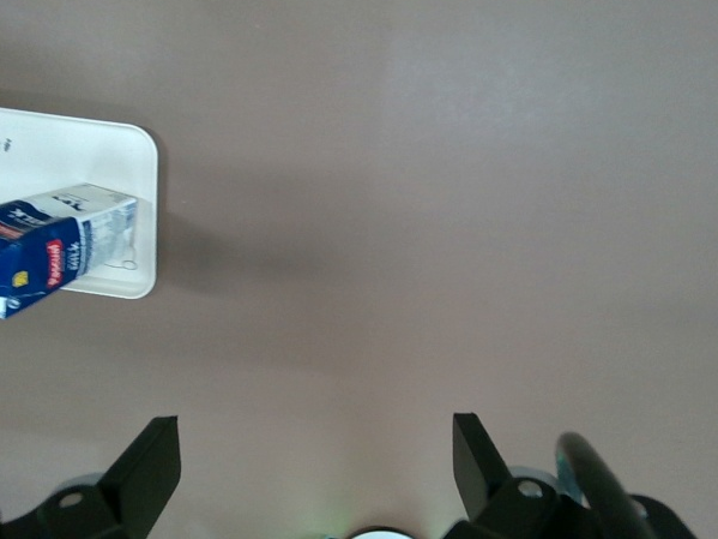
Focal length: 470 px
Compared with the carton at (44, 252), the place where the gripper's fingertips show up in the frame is lower.
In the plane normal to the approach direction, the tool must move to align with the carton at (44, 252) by 26.6 cm left and 2.9 cm up.
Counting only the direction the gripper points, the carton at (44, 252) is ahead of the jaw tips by 26.9 cm.
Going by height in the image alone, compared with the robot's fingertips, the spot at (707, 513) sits lower.
